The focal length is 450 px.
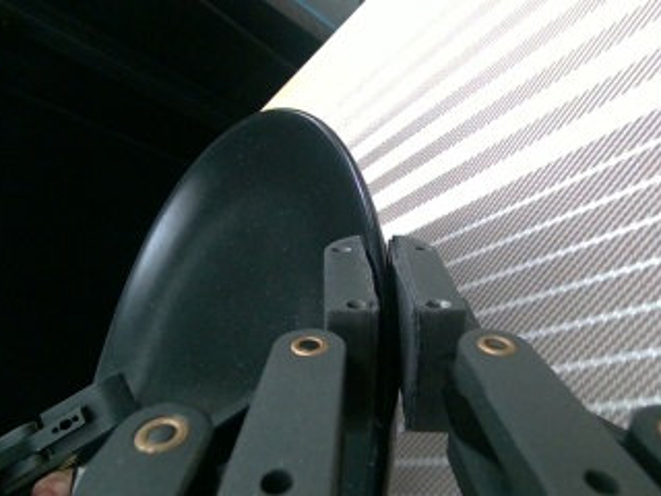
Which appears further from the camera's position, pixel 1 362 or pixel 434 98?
pixel 1 362

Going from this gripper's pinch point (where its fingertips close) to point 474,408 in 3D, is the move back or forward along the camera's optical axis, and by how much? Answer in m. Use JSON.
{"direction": "back", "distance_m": 0.049}

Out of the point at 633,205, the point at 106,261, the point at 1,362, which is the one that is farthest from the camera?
the point at 106,261

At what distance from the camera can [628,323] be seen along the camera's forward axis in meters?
0.130

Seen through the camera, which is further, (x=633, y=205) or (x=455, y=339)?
(x=633, y=205)

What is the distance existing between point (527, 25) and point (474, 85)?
0.033 meters

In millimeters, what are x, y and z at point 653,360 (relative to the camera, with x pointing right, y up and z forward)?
(90, -31, 122)

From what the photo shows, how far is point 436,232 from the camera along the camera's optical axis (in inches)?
8.08

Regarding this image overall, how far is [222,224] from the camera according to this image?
0.222 m

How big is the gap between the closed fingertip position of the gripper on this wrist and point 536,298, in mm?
77

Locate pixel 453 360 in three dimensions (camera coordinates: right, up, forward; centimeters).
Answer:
(2.1, -1.9, 7.4)

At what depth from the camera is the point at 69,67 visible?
1.165m

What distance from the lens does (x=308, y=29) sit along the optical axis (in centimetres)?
116.7

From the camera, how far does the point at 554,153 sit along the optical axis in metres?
0.168

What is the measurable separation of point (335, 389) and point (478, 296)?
129mm

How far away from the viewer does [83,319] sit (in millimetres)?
1090

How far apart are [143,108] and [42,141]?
0.275 metres

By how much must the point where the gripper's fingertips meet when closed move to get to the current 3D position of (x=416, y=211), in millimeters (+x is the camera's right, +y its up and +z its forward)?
(31, 24, 109)

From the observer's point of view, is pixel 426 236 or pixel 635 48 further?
pixel 426 236

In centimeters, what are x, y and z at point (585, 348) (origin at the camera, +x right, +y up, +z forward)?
(8.0, -3.1, 13.8)

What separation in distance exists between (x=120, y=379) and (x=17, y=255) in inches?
39.87

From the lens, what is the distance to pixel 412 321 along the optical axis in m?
0.078

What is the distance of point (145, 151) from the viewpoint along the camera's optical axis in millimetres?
1263

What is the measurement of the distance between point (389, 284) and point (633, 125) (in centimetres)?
11.4

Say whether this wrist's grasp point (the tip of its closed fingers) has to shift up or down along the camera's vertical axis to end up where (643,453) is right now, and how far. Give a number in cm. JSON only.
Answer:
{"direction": "down", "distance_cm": 1.8}

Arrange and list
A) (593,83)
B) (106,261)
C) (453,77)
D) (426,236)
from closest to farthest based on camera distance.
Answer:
1. (593,83)
2. (426,236)
3. (453,77)
4. (106,261)

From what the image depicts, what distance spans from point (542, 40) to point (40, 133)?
1.225m
